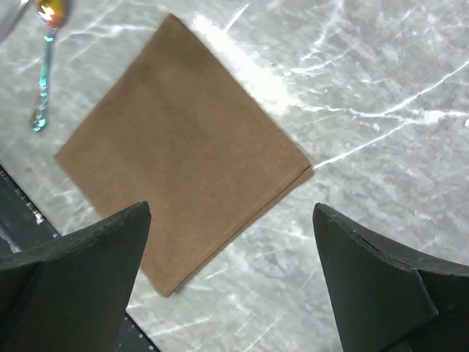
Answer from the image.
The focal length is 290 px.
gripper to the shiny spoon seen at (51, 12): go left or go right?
left
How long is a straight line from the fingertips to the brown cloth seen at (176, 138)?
about 21.7 centimetres
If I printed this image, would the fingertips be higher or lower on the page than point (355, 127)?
lower
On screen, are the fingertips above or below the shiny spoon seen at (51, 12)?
below
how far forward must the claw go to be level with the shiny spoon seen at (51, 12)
about 30.7 centimetres
